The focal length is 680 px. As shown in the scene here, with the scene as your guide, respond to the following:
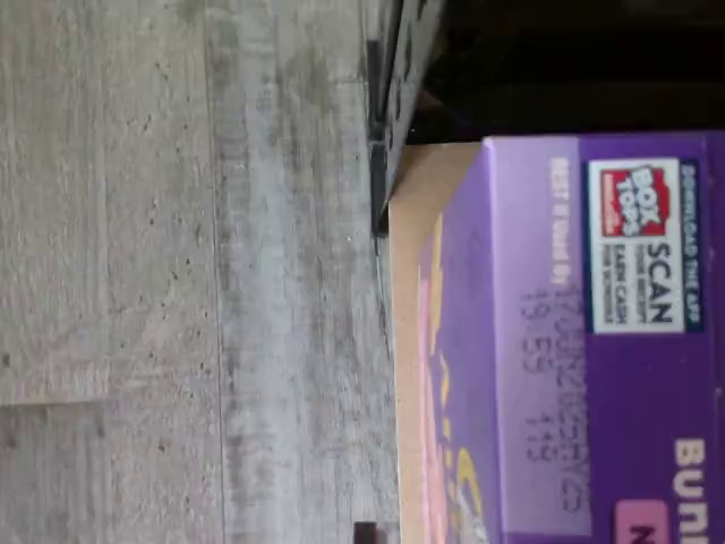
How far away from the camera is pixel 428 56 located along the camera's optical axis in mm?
137

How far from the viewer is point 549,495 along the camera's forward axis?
0.321 ft

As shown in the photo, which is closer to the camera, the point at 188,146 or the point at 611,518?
the point at 611,518

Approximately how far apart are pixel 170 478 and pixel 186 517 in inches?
0.85

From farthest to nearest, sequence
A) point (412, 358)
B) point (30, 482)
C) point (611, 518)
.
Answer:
point (30, 482) > point (412, 358) > point (611, 518)

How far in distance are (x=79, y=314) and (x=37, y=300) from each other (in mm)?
23

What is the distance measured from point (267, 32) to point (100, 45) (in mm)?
91

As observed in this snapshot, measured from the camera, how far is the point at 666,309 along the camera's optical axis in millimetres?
98

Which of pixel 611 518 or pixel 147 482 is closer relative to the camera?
pixel 611 518

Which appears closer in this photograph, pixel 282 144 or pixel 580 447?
pixel 580 447

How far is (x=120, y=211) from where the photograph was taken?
368mm

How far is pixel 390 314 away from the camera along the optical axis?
372 millimetres

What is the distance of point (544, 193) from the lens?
10.1 cm

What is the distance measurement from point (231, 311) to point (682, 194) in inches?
11.62

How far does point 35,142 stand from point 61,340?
107 mm

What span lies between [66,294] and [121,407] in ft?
0.219

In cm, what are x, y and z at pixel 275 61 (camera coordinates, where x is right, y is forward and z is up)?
(-5.3, 37.8, 12.3)

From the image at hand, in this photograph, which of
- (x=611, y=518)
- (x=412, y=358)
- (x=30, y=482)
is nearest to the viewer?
(x=611, y=518)

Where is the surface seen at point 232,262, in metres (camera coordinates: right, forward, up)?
(-0.076, 0.369, 0.012)

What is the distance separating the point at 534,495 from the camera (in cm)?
9.8

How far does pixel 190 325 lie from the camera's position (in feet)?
1.200

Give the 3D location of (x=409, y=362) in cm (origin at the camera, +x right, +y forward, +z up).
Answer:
(1.6, 29.2, -3.3)

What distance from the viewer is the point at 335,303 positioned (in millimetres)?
371
